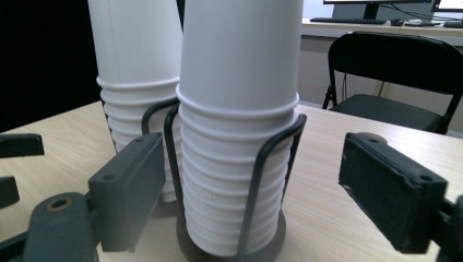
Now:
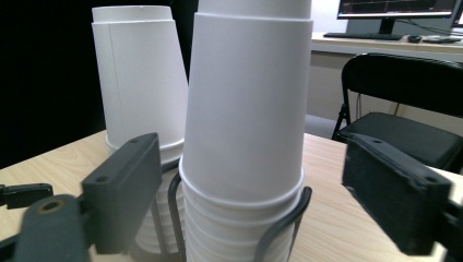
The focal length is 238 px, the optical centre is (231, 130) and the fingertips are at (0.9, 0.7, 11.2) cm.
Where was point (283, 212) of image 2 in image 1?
[279, 127]
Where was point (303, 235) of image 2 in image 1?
[294, 184]
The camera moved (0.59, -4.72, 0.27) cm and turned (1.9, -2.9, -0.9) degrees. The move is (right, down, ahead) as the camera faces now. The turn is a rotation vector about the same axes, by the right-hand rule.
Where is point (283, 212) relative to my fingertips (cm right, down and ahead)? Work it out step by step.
Match in image 1: (279, 127)
Lens distortion: small
Corrected for the turn = (279, 127) rotated by (-1.9, 2.9, 0.9) degrees = (292, 136)
Shift in y = 136 − 212 = -76 px
Pixels from centre = 136 − 130 = 6 px
Depth = (focal length × move down − pixels from centre × move ahead) ÷ shift = (238 × (-4.72) − 6 × 0.27) ÷ (-76) = (-1123.36 − 1.62) ÷ (-76) = -1124.98 ÷ (-76) = 14.8 cm
Right of the camera = (x − centre x) × depth ÷ focal length = (283 − 231) × 14.8 ÷ 238 = 3.2 cm
Down from the camera = (y − centre y) × depth ÷ focal length = (212 − 130) × 14.8 ÷ 238 = 5.1 cm
From the fingertips = (right, down, depth) − fingertips = (3.2, 5.1, 14.8) − (0.9, 0.7, 11.2) = (2.3, 4.4, 3.6) cm
Between the fingers? no
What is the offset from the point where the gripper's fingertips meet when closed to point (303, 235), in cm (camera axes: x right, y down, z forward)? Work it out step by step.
Match in image 1: (294, 184)
Lens distortion: small
Corrected for the turn = (294, 184) rotated by (-1.9, 2.9, 0.9) degrees = (307, 194)
Shift in y = 194 − 235 = -41 px
Pixels from centre = 194 − 130 = 64 px
Depth = (focal length × move down − pixels from centre × move ahead) ÷ shift = (238 × (-4.72) − 64 × 0.27) ÷ (-41) = (-1123.36 − 17.28) ÷ (-41) = -1140.64 ÷ (-41) = 27.8 cm
Right of the camera = (x − centre x) × depth ÷ focal length = (303 − 231) × 27.8 ÷ 238 = 8.4 cm
Down from the camera = (y − centre y) × depth ÷ focal length = (235 − 130) × 27.8 ÷ 238 = 12.3 cm
From the fingertips = (right, down, depth) − fingertips = (8.4, 12.3, 27.8) − (0.9, 0.7, 11.2) = (7.5, 11.6, 16.6) cm
Between the fingers? no
